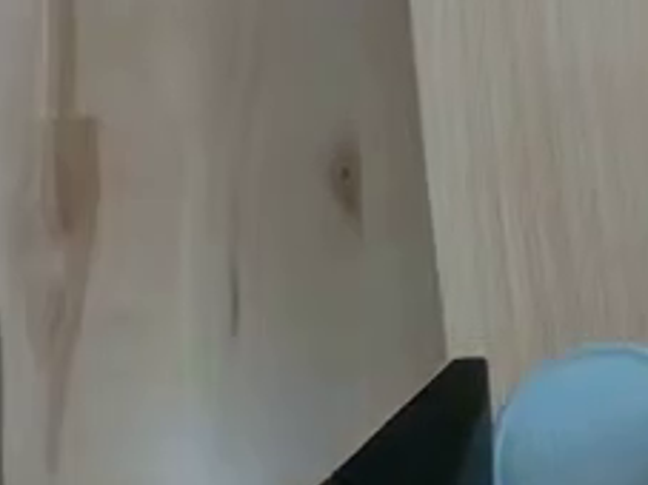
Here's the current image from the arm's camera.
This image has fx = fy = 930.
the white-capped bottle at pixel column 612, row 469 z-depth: 9.3 cm
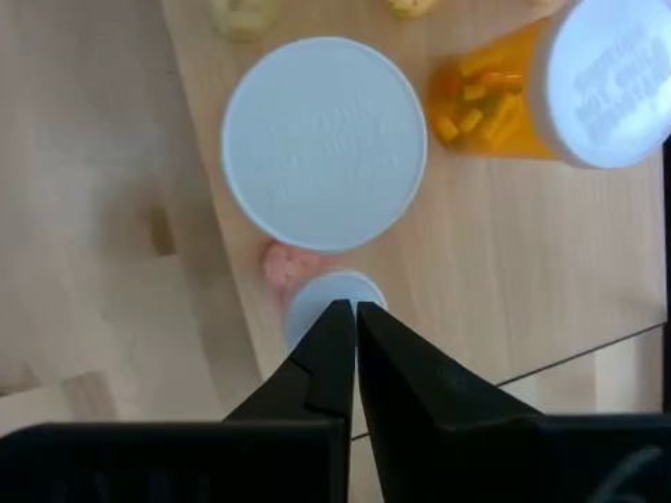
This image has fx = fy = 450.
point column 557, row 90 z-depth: 10.7 cm
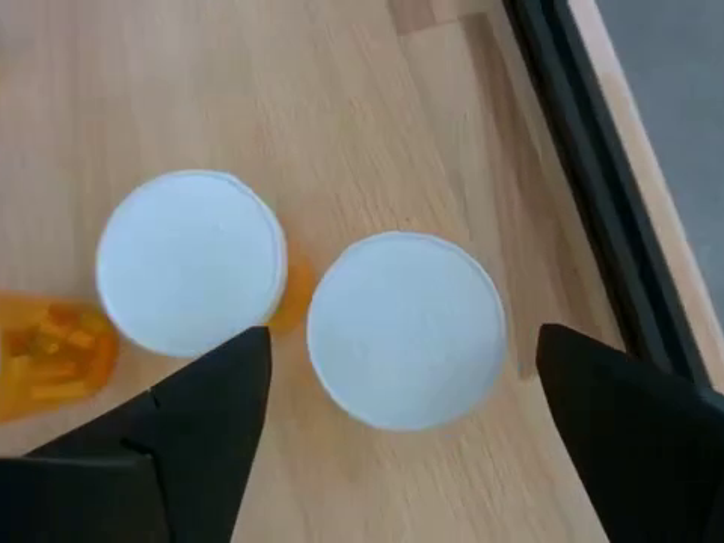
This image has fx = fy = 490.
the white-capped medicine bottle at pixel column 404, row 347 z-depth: 11.0 cm
